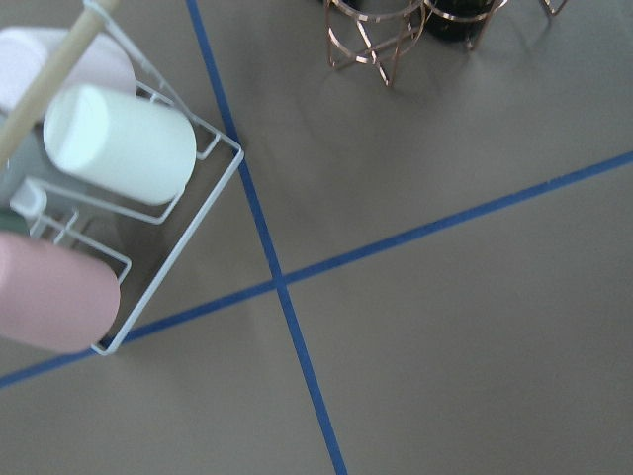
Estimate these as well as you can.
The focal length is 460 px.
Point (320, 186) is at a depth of 44 centimetres.
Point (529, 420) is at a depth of 40 centimetres.
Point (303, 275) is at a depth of 43 centimetres.
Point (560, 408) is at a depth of 40 centimetres.
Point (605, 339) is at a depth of 41 centimetres.
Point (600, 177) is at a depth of 43 centimetres.
